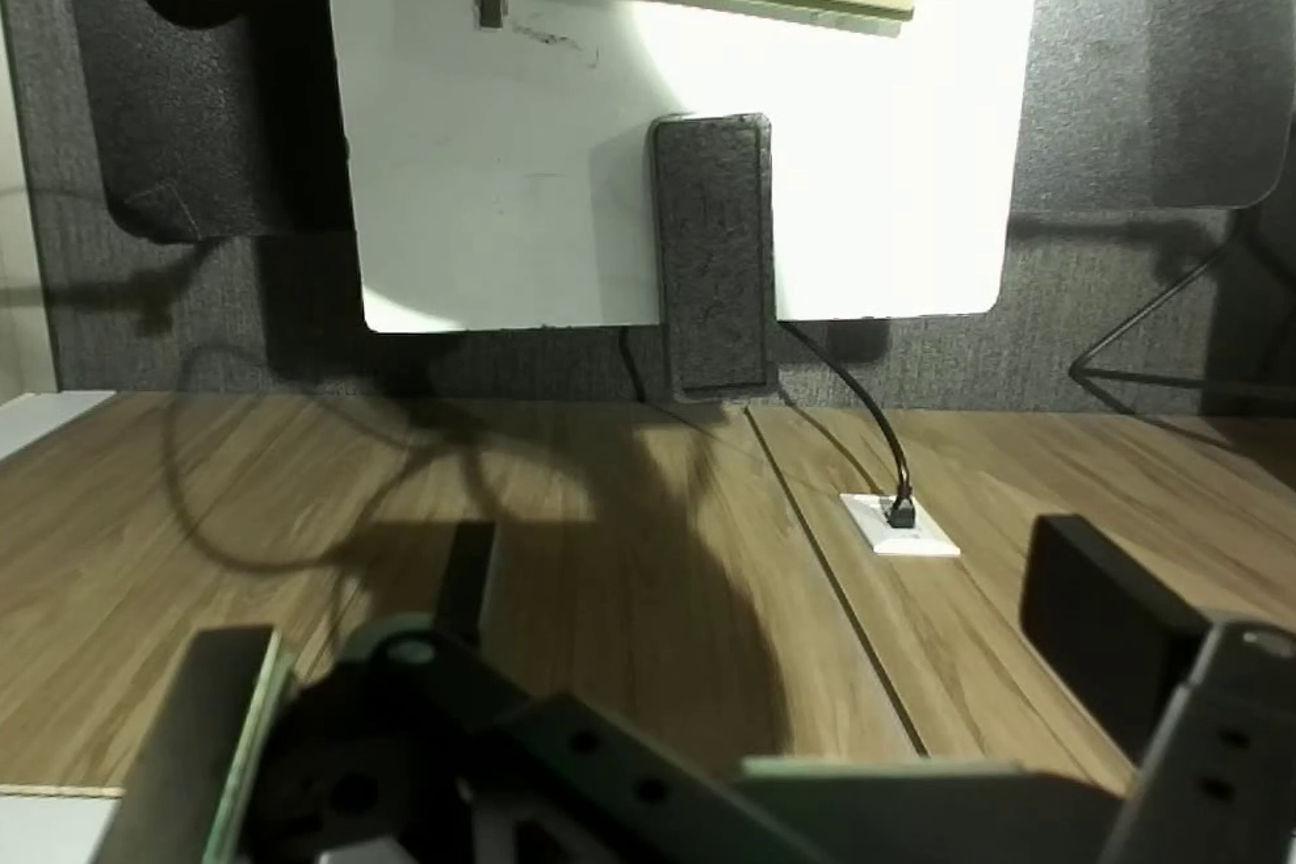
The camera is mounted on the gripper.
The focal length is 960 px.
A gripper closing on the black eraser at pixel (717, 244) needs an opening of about 52 millimeters.
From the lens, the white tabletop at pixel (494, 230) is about 452 millimeters away.
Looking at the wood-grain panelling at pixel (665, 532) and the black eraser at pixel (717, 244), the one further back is the wood-grain panelling.
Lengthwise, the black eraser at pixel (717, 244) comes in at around 126 millimeters.
